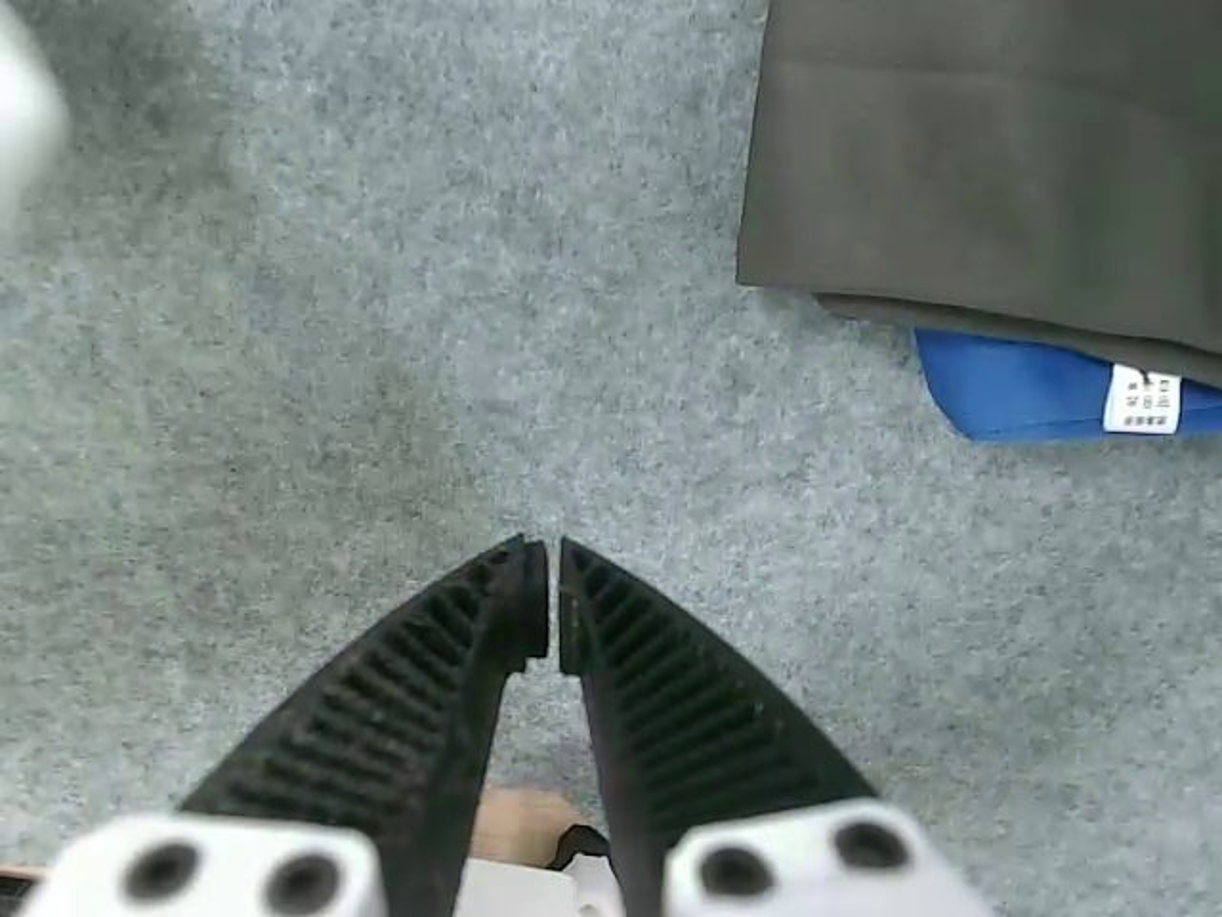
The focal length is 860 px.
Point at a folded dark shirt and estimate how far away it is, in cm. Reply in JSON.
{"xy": [993, 153], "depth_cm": 15.9}
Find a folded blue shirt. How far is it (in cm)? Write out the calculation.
Location: (1032, 383)
Edges: (1060, 439), (1071, 350)
Span in the image = √((1071 - 1060)² + (439 - 350)²) = 90 px
Real span ≈ 1.8 cm
Depth = focal length × real span / span in the image = 860 × 1.8 / 90 = 17.2 cm
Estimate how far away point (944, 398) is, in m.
0.193
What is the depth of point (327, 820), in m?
0.080
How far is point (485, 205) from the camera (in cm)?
19.8
